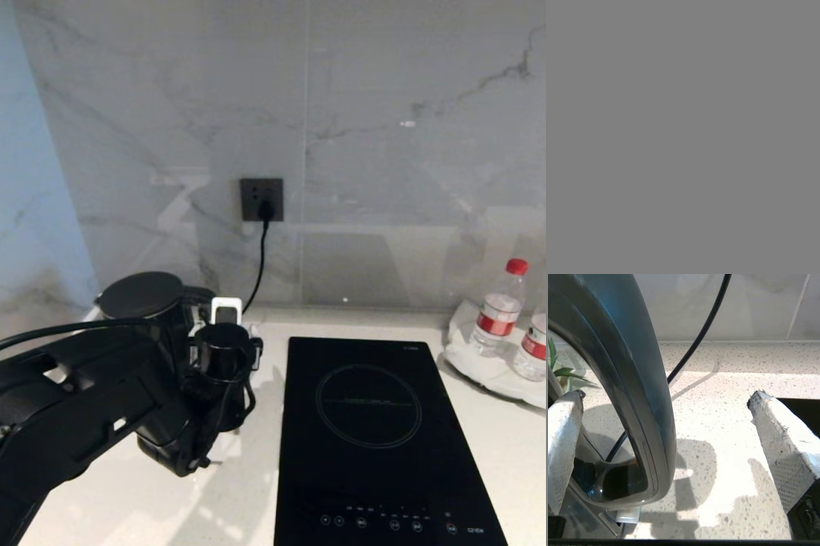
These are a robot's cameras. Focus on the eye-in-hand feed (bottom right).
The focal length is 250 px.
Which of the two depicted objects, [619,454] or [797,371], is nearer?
[619,454]

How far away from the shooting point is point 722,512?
0.24m

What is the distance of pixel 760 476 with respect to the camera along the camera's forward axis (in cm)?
27.1

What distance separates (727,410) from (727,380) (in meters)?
0.06

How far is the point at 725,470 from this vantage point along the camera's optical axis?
0.27 meters

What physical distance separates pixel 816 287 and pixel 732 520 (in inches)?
10.29

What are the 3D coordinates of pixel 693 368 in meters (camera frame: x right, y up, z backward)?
(0.014, 0.065, -0.389)

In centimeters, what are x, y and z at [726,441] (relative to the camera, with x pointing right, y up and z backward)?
(4.8, -3.7, -30.0)

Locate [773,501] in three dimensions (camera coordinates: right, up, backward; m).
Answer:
(0.085, -0.090, -0.253)

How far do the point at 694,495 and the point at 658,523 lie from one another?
1.81 inches

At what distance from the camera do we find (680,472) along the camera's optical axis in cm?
26.8

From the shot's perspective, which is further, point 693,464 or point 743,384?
point 743,384

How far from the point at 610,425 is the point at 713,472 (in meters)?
0.14

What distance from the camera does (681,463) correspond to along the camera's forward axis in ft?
0.90

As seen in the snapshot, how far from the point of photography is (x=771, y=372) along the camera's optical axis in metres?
0.37

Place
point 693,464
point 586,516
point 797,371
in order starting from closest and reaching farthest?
point 586,516, point 693,464, point 797,371

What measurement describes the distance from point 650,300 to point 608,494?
0.841 feet

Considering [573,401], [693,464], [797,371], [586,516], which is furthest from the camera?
[797,371]

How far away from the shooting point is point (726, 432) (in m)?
0.31

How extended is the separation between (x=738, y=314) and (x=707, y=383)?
0.10 meters

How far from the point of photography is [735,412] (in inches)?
13.00

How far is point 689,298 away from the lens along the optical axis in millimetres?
313

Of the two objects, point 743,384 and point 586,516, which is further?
point 743,384
